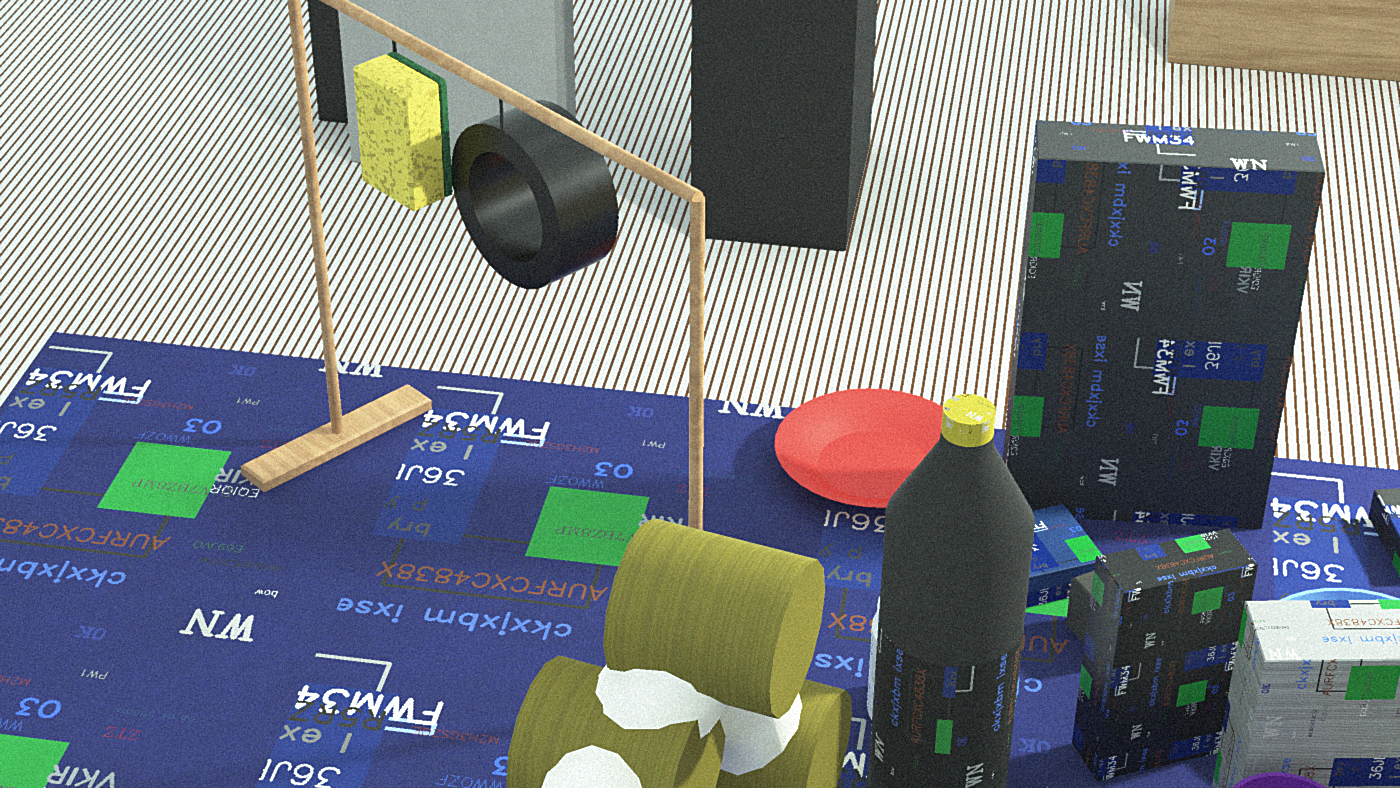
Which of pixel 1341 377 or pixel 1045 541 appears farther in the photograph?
pixel 1341 377

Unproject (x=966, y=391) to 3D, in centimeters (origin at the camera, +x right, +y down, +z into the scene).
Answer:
(34.3, -0.3, 306.5)

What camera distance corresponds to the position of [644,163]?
1410 millimetres

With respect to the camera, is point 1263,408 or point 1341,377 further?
point 1341,377

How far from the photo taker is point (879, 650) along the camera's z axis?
4.761 feet

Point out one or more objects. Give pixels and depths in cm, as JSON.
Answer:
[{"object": "sponge", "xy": [403, 130], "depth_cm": 153.2}, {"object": "box", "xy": [1160, 652], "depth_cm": 150.1}]

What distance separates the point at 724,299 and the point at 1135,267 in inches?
63.54

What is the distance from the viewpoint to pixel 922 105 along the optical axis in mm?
3697

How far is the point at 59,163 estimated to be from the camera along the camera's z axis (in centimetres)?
353.4

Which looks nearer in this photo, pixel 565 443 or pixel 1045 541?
pixel 1045 541

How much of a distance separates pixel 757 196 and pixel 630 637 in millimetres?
2111

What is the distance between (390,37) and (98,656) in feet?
1.56

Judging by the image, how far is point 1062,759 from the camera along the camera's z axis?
5.147ft

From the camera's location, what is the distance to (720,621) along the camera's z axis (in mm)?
1224

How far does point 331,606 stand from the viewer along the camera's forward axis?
5.550 ft

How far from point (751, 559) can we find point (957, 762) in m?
0.29

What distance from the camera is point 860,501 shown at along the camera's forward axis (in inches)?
69.71

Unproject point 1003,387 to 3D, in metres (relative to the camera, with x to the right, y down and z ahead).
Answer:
(0.392, -0.008, 3.073)
